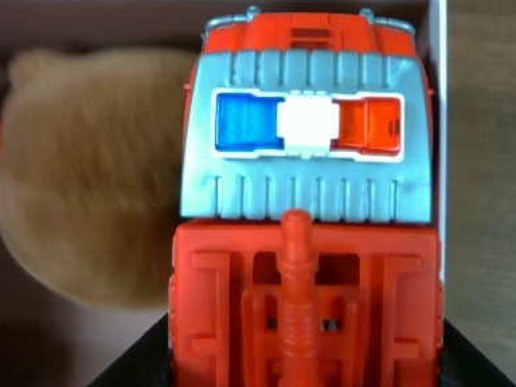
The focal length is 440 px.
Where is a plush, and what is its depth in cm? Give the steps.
Pixel: (88, 144)
Edge pixels: (60, 293), (86, 56)
Span in pixels = √((86 - 60)² + (293 - 56)²) = 238 px
Physical span ≈ 7.6 cm
Distance from the camera = focal length · physical span / span in pixels = 440 · 7.6 / 238 = 14.1 cm
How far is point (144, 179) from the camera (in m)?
0.132
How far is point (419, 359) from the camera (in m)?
0.070
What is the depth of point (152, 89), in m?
0.133
